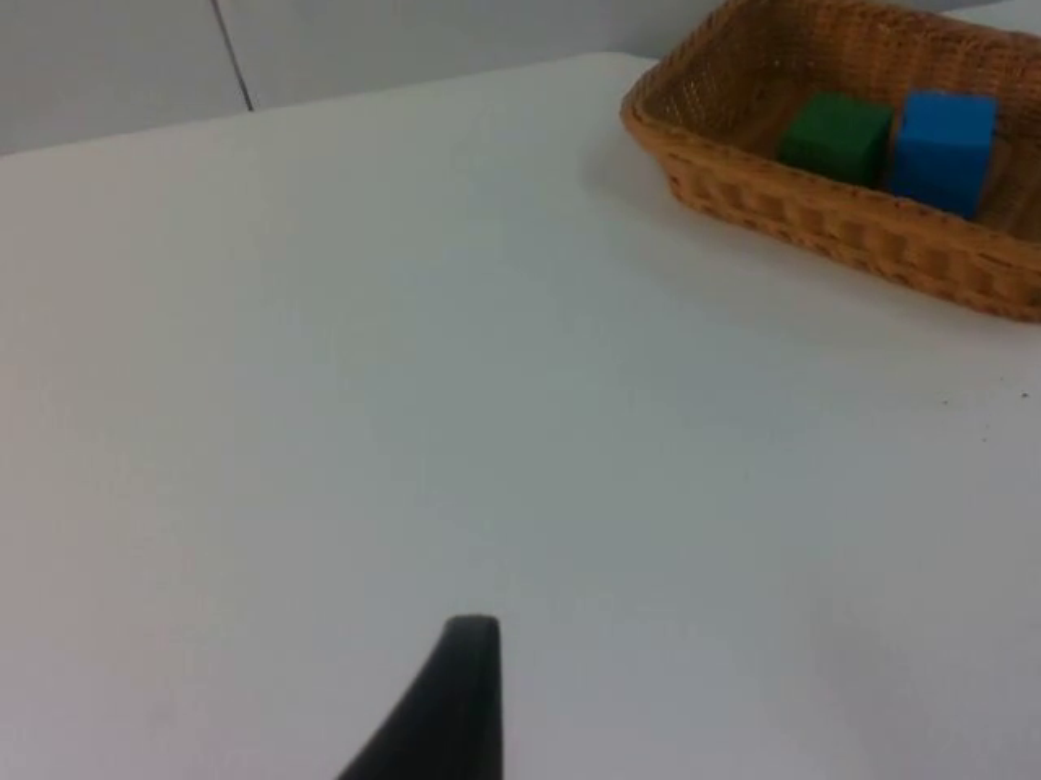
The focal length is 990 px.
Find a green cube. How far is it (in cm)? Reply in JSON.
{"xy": [836, 138], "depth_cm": 56.0}
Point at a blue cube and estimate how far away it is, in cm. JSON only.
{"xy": [945, 138], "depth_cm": 55.0}
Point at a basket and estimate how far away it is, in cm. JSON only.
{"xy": [713, 106], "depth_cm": 65.2}
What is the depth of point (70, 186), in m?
0.693
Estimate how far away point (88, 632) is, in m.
0.459
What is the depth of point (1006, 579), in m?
0.443
